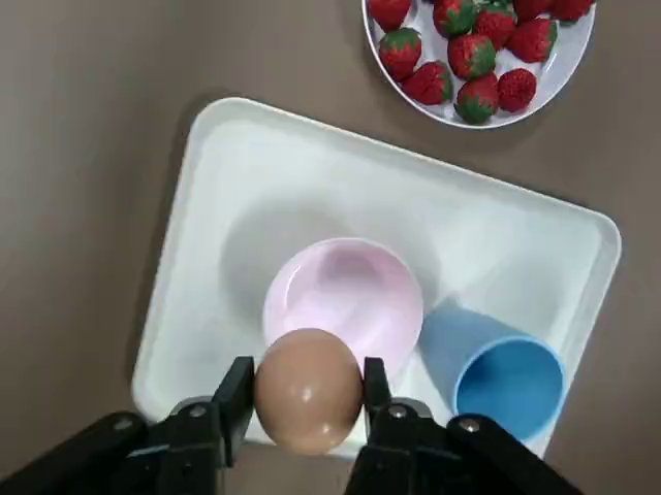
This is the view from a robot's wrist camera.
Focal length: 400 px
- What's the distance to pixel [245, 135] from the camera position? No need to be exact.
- roughly 31 cm
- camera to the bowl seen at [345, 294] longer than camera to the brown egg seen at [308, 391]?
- yep
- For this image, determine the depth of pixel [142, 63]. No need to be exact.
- roughly 29 cm
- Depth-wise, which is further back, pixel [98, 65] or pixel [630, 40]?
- pixel [630, 40]
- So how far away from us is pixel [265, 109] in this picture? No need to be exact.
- roughly 30 cm
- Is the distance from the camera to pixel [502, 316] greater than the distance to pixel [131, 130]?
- yep
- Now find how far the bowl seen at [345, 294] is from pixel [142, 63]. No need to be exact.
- roughly 23 cm
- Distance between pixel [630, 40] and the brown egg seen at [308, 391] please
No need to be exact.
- roughly 40 cm
